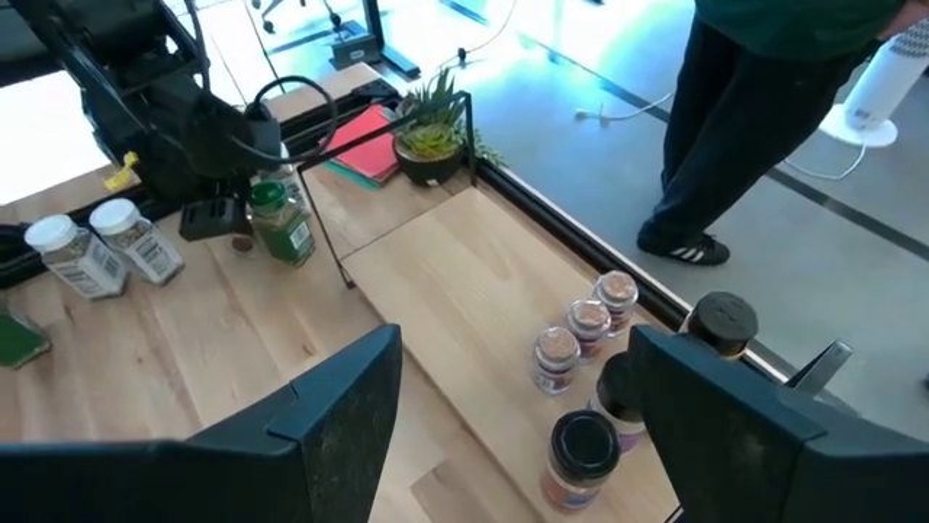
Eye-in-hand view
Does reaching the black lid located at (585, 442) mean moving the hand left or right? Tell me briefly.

Right, that's it.

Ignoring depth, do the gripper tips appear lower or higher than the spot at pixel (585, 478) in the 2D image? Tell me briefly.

In the 2D image, the gripper tips appear higher than the spot at pixel (585, 478).

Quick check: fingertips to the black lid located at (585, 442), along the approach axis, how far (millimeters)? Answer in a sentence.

It's 145 millimeters.

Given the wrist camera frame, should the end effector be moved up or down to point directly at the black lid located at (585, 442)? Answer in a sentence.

Head down to aim at the black lid located at (585, 442).

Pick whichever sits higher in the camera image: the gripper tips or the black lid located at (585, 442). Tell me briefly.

In the camera image, the gripper tips appear higher than the black lid located at (585, 442).

